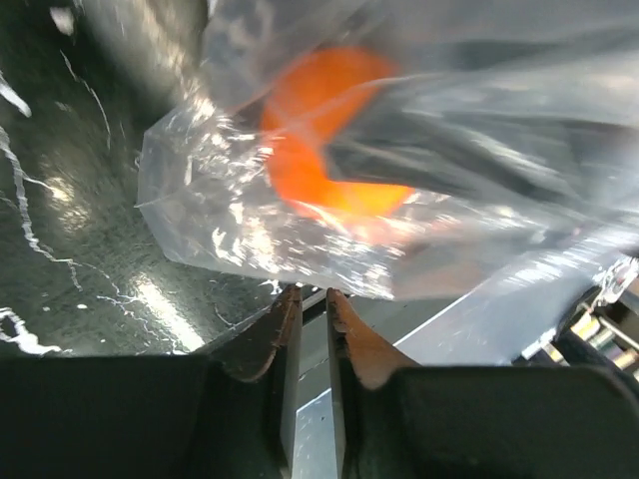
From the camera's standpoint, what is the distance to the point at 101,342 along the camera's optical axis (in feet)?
0.719

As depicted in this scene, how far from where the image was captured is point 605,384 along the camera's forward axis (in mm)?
33

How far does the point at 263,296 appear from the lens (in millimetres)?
269

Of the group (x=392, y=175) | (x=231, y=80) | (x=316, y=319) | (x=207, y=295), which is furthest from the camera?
(x=316, y=319)

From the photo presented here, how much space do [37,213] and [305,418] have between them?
0.336 metres

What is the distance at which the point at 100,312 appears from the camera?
20.7cm

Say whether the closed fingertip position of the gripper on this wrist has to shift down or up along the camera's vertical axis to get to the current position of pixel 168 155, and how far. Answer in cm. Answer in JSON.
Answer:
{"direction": "up", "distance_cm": 6.0}

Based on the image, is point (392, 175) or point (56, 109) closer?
point (392, 175)

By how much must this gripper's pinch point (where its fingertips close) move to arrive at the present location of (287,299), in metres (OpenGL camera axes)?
(-0.009, 0.001, 0.024)

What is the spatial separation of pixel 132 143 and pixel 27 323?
10.7cm

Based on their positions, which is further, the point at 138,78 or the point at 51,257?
the point at 51,257

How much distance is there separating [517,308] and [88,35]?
60.7cm

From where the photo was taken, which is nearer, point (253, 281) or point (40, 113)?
point (40, 113)

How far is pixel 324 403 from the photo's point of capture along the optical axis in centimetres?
41.6

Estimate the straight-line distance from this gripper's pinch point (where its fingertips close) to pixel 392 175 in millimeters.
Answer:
55

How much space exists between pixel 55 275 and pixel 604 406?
21.2 centimetres

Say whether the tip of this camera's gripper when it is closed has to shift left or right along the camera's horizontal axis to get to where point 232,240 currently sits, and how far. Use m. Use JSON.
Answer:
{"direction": "left", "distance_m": 0.049}

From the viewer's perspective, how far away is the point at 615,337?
3600mm

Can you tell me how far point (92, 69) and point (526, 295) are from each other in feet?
1.927

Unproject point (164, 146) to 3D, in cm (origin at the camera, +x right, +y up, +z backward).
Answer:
(-7.0, 4.3, -17.3)

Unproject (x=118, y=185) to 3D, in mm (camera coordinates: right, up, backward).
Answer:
(-91, 26, -173)

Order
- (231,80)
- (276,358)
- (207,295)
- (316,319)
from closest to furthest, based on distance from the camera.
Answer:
(276,358) → (231,80) → (207,295) → (316,319)

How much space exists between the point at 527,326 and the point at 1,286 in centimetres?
71.7

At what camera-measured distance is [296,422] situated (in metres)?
0.405

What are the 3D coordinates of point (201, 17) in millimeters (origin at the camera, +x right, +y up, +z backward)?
(-47, 89, -151)

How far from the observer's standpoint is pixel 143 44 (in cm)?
14.7

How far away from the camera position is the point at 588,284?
727 mm
